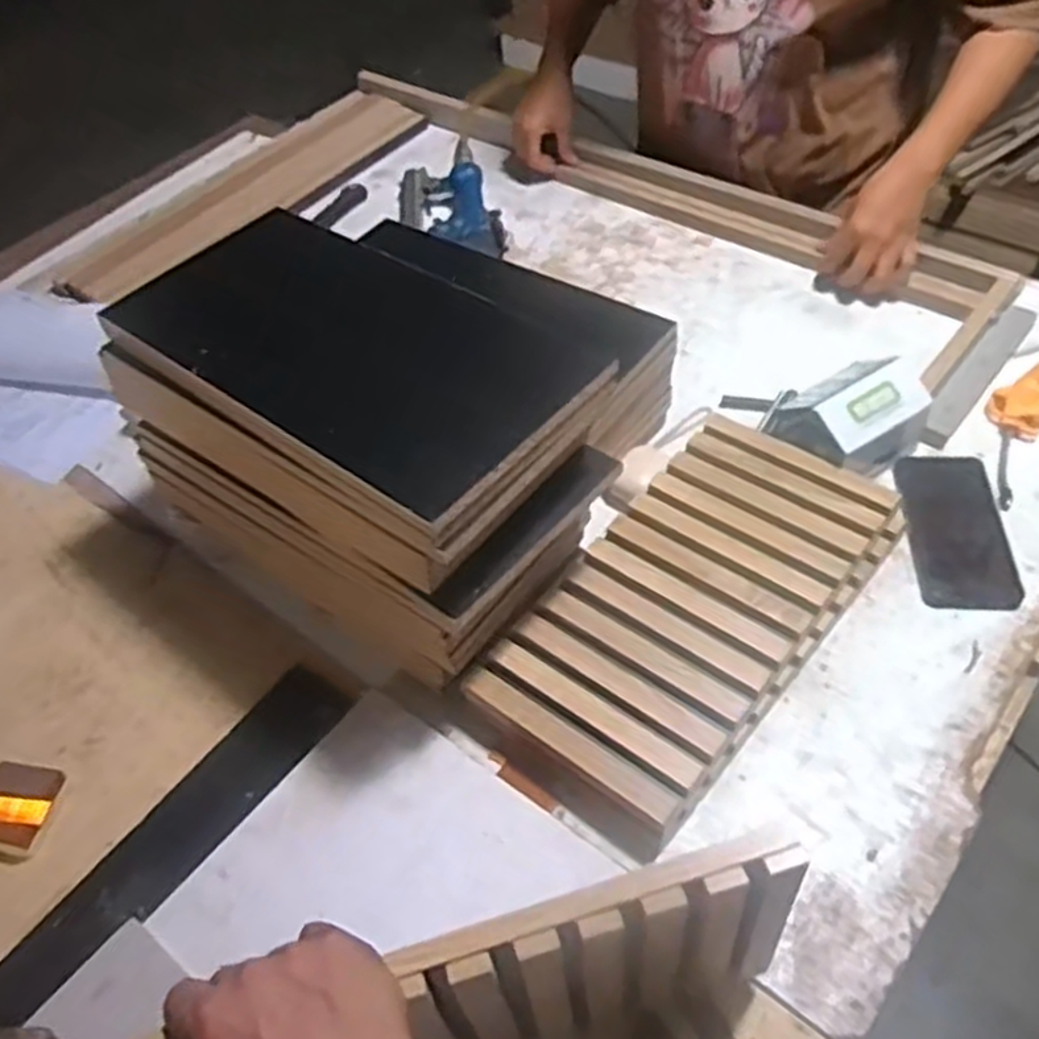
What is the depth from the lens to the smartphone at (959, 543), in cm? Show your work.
Edge pixels: (939, 456), (976, 610)
Real span parallel to the image plane ≈ 14.0 cm
Span in the image = sqrt((976 - 939)^2 + (610 - 456)^2) = 158 px
Focal length ≈ 910 px
Distance = focal length * real span / span in the image = 910 * 14.0 / 158 = 80.6 cm
